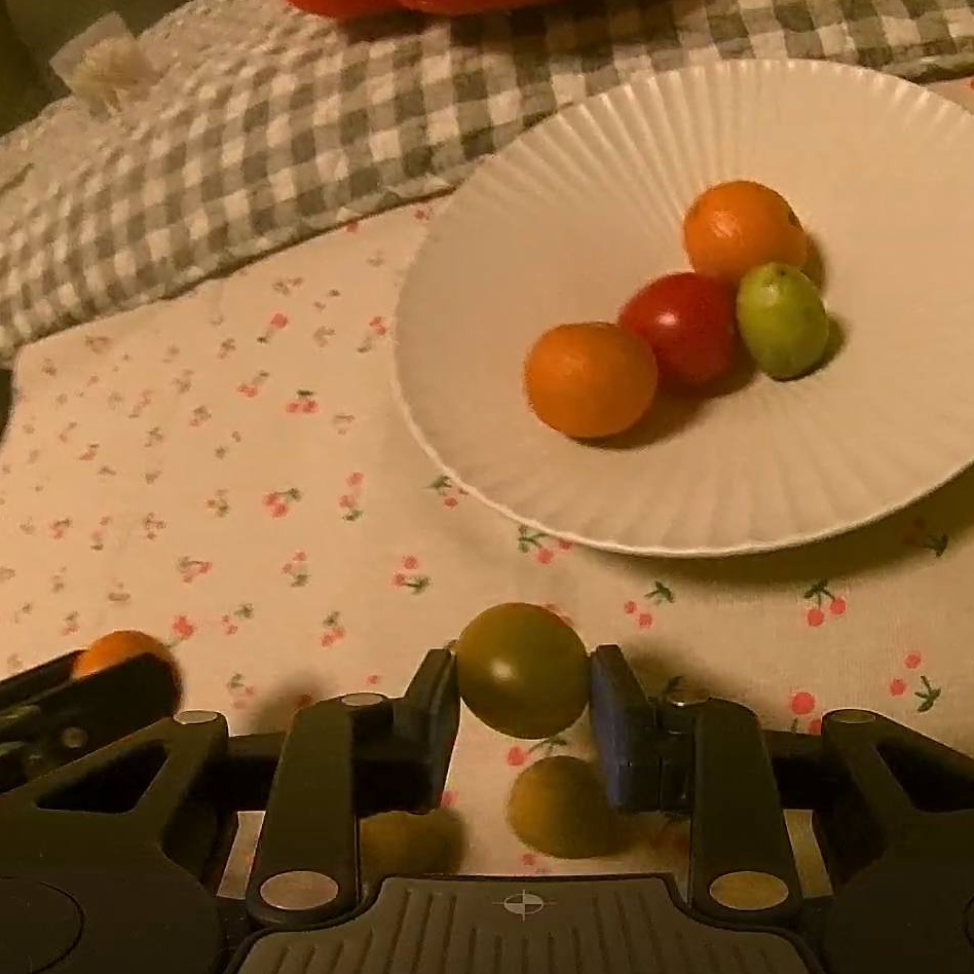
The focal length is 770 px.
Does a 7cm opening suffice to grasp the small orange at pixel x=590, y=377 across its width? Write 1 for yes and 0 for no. 1
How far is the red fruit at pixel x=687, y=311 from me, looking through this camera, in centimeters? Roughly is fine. 22
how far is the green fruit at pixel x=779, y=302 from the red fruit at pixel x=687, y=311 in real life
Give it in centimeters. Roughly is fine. 3
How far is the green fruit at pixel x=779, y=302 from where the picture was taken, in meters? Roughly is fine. 0.21
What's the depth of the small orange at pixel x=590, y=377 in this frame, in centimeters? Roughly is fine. 20
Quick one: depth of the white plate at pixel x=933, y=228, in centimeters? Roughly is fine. 21
